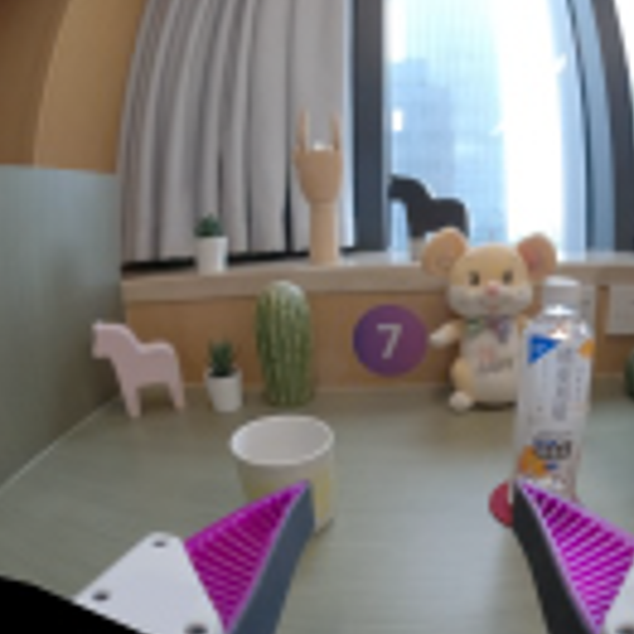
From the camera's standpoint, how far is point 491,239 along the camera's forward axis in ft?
4.07

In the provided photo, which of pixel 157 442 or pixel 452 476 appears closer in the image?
pixel 452 476

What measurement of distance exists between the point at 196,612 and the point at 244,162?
979 millimetres

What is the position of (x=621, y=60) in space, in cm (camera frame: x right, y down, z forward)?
(91.0, -84.8, 89.3)

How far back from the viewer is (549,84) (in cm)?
109.5

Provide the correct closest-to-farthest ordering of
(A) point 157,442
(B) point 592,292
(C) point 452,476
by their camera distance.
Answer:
(C) point 452,476 < (A) point 157,442 < (B) point 592,292

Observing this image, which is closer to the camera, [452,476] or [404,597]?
[404,597]

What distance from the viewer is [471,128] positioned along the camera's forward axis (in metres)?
1.17

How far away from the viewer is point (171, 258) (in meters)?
0.94

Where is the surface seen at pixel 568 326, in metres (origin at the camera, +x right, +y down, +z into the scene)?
(0.187, 0.007, 0.278)

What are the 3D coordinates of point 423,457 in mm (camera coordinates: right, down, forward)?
(119, 164, 462)

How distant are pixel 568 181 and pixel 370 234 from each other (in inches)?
27.65

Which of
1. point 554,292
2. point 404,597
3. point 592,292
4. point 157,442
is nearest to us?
point 404,597

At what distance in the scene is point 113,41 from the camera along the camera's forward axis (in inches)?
34.94

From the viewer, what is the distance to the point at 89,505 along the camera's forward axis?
388 millimetres

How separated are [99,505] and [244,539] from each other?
0.39m

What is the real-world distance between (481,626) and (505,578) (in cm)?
5.5

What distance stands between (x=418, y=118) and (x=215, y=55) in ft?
2.13

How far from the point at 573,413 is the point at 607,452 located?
0.645 feet

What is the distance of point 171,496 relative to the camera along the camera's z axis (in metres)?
0.42

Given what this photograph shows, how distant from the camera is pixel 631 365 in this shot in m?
0.51

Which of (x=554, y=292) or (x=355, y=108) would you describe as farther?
(x=355, y=108)

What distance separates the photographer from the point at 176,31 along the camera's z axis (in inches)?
35.64
